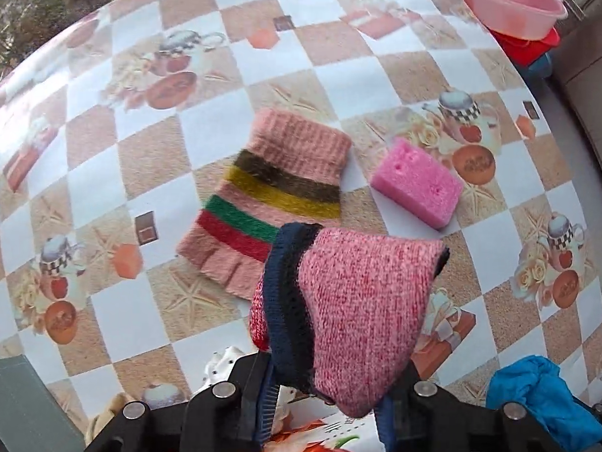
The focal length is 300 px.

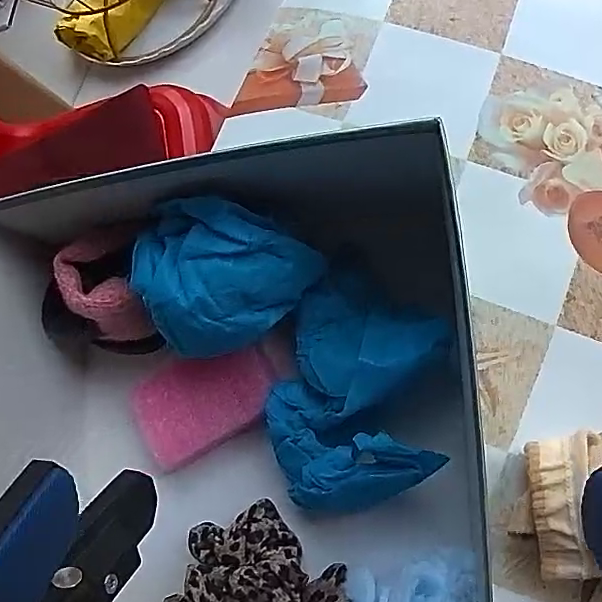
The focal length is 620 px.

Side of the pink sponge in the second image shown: left.
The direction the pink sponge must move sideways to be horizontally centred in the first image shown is left.
